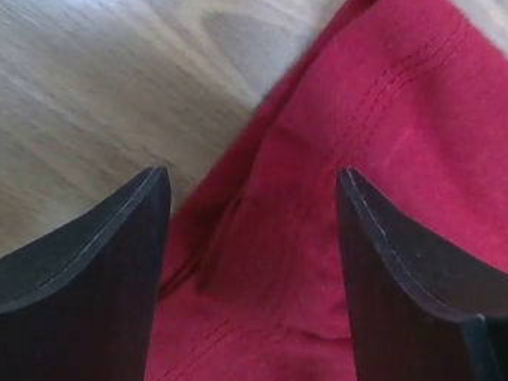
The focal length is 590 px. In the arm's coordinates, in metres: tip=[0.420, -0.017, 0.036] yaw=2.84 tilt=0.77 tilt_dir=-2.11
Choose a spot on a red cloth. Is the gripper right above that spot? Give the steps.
Red cloth: pixel (402, 96)
Going straight down, the gripper lands at: (240, 169)
Offset right in the image ≈ 0.047 m
Offset up in the image ≈ 0.020 m
Image right, in the arm's axes = (cos(yaw), sin(yaw)) = (cos(2.84), sin(2.84)) = (-0.955, 0.297)
Image up, in the arm's axes = (-sin(yaw), cos(yaw)) = (-0.297, -0.955)
Move = offset right × image right + offset up × image up = 0.047 × (-0.955, 0.297) + 0.020 × (-0.297, -0.955) = (-0.051, -0.005) m
New position = tip + move = (0.420, -0.017) + (-0.051, -0.005) = (0.369, -0.022) m
Distance to move = √((-0.051)² + (-0.005)²) = 0.051 m
Lined up (within 0.02 m)? 0.051 ≥ 0.02, so no
